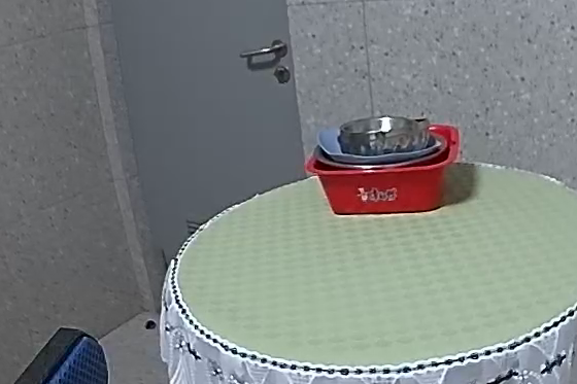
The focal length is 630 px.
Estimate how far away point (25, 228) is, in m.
1.950
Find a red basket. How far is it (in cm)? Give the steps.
Position in the image: (352, 190)
Endpoints: (325, 192), (452, 163)
Span in the image = √((452 - 325)² + (192 - 163)²) = 130 px
Physical span ≈ 18.9 cm
Depth = focal length × physical span / span in the image = 630 × 18.9 / 130 = 91.6 cm
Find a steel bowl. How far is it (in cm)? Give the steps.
Position in the image: (380, 135)
Endpoints: (339, 142), (427, 128)
Span in the image = √((427 - 339)² + (142 - 128)²) = 89 px
Physical span ≈ 13.6 cm
Depth = focal length × physical span / span in the image = 630 × 13.6 / 89 = 96.3 cm
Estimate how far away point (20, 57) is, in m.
1.879
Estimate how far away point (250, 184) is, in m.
2.046
